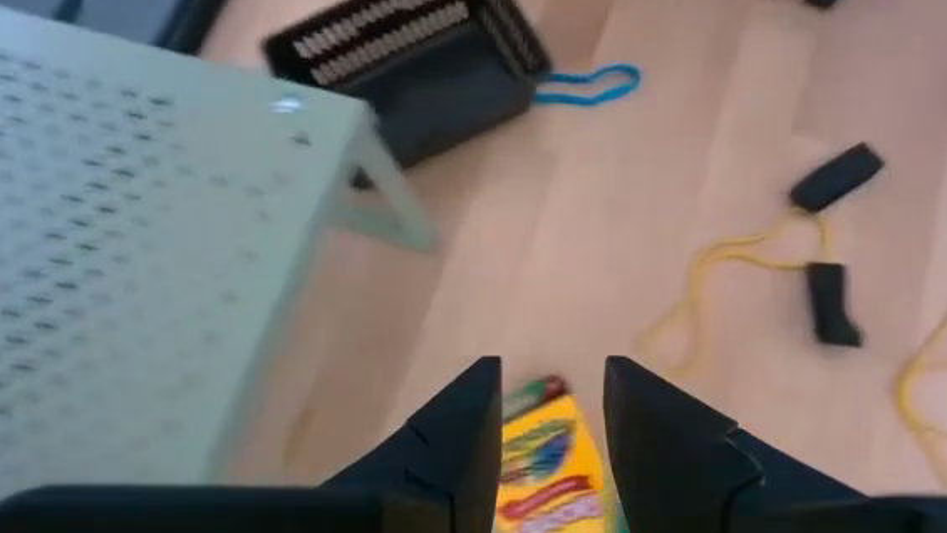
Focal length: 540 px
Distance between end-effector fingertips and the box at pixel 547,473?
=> 21.3 centimetres
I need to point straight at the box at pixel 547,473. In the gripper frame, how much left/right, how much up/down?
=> right by 1.5 centimetres / down by 14.7 centimetres
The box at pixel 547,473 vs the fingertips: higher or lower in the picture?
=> lower
